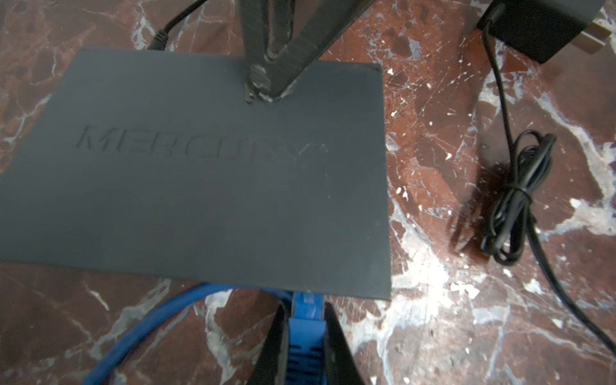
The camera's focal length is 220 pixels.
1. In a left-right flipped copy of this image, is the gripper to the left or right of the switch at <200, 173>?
Left.
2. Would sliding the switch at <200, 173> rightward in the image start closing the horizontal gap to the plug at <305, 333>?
Yes.
